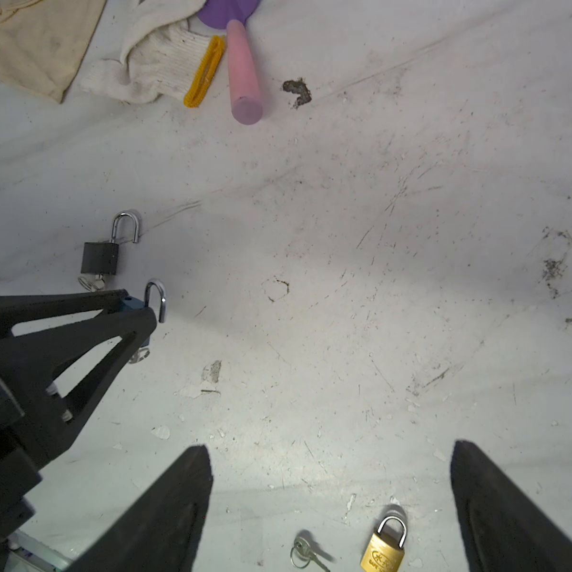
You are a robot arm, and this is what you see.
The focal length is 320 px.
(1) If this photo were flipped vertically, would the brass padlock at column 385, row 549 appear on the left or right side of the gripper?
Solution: right
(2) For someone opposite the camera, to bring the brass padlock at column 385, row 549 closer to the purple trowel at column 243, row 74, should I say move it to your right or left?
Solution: right
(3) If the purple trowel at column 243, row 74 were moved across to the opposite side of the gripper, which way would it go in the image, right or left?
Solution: right
